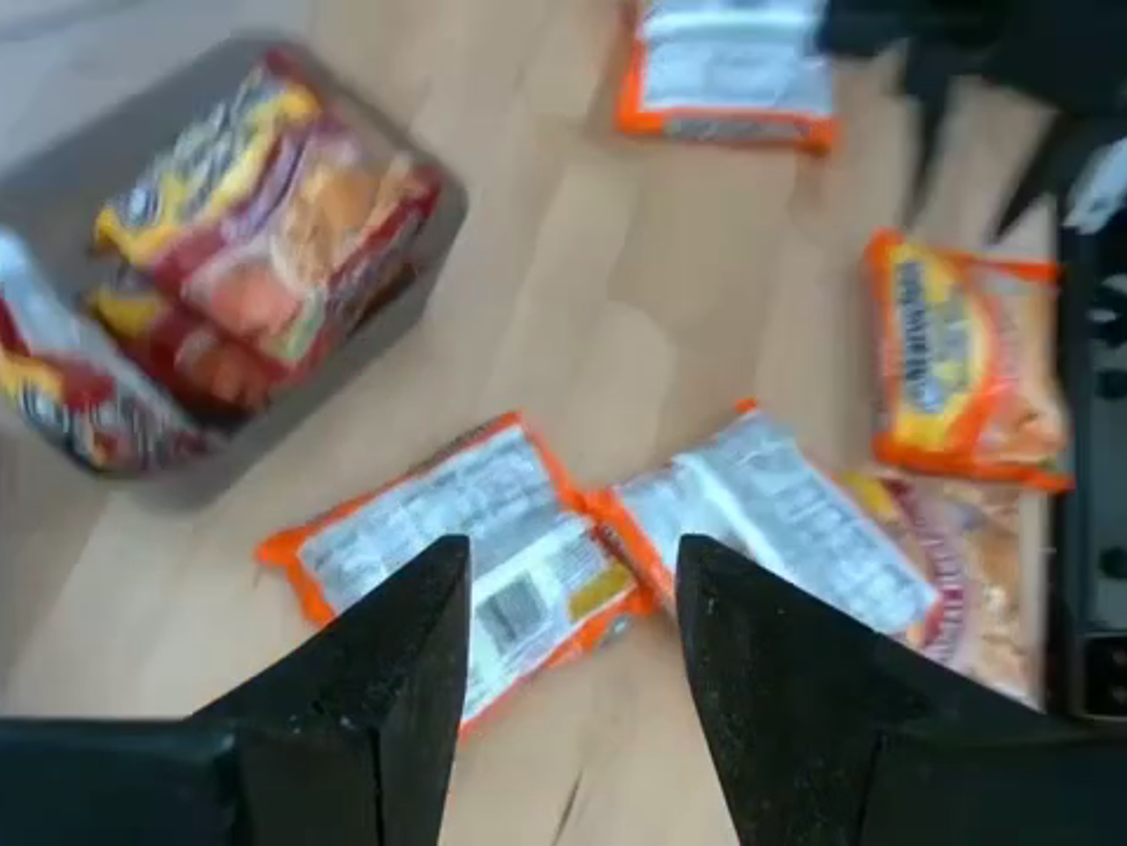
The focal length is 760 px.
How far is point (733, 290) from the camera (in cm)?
45.3
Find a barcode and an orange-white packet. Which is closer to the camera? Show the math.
Barcode: at (510, 612), depth ~ 32.8 cm
Orange-white packet: at (740, 492), depth ~ 37.1 cm
Compare the depths: 32.8 < 37.1
Closer: barcode
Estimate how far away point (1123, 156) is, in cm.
51.5
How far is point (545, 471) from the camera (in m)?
0.365
